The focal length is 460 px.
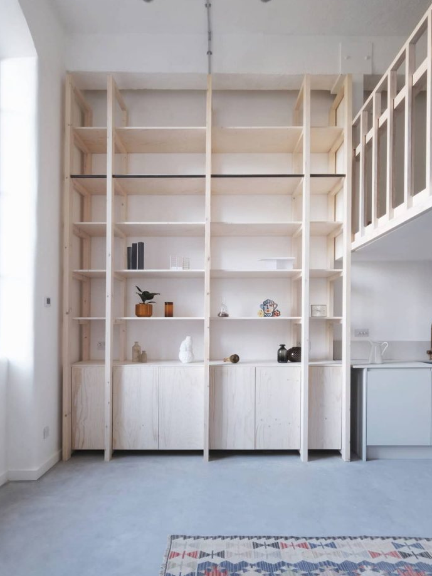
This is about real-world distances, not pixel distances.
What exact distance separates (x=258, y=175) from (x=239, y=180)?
0.21 m

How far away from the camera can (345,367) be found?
3.98 metres

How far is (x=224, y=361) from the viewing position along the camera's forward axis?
4184 mm

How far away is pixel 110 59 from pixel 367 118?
7.47 ft

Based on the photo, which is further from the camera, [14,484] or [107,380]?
[107,380]

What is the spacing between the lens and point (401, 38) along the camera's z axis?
13.5 ft

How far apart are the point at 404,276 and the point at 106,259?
2883 millimetres

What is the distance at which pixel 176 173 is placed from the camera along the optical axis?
4522 millimetres

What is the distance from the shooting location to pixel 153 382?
402 centimetres

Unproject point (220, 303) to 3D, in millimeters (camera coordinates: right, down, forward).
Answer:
(42, 153, 4495)

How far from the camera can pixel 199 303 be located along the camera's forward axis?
14.7ft

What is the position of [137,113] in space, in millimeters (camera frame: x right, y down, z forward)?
(-780, -1735, 4507)

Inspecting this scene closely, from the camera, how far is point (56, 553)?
2.38m

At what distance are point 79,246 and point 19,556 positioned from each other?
8.84 ft

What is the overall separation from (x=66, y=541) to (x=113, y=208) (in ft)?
8.55

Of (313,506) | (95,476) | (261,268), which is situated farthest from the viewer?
(261,268)

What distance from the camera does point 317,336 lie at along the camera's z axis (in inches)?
176

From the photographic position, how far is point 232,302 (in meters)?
4.49

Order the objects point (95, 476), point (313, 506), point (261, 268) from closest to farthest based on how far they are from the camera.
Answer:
point (313, 506), point (95, 476), point (261, 268)

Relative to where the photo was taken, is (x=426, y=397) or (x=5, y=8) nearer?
(x=5, y=8)

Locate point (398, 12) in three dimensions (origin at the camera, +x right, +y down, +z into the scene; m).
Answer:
(1.53, -2.30, 3.81)

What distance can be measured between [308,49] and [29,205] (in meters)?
2.78

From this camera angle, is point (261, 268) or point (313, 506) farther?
point (261, 268)
